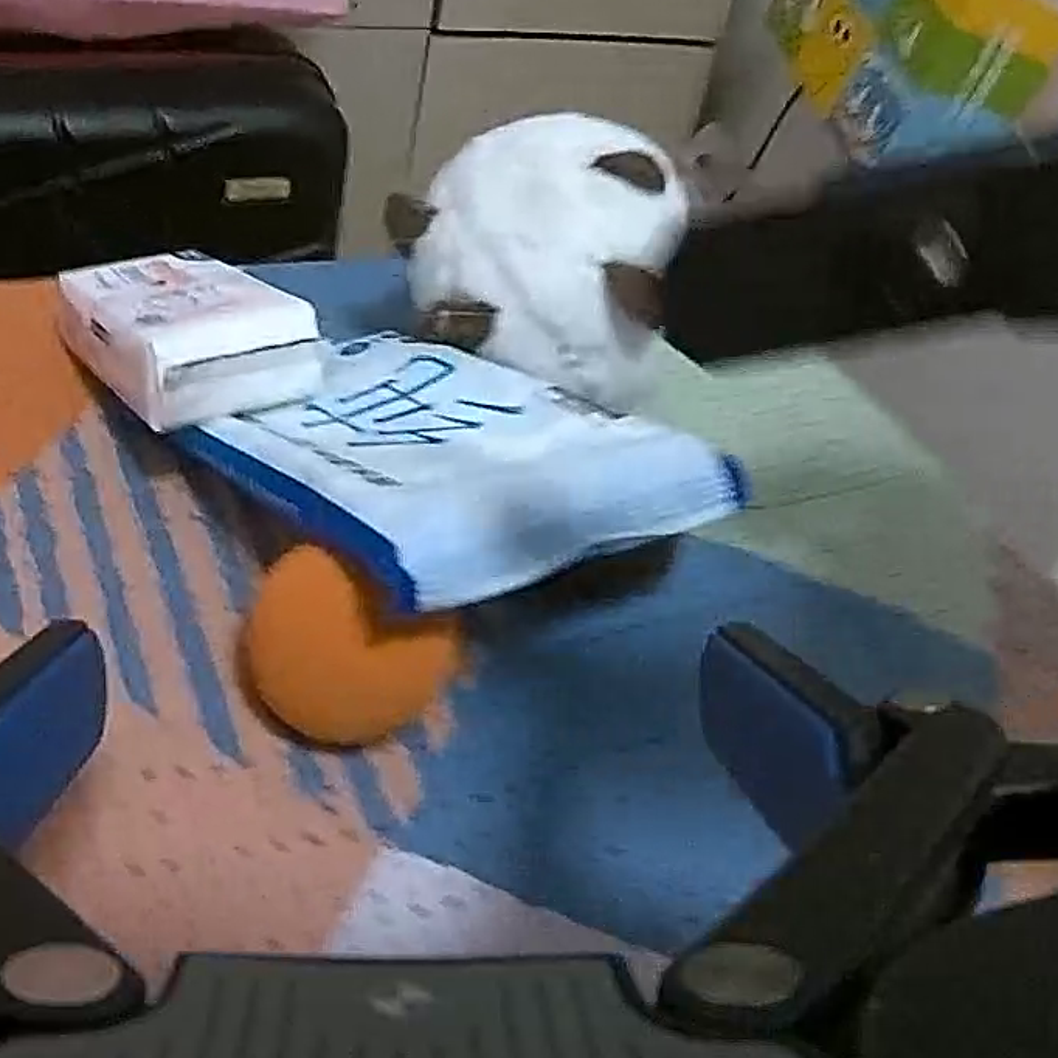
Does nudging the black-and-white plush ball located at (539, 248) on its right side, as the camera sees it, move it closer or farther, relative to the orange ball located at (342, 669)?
closer
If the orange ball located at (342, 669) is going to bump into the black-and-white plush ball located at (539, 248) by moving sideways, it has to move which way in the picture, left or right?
right
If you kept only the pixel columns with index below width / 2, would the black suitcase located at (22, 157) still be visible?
yes
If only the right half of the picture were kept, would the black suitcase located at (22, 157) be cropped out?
yes
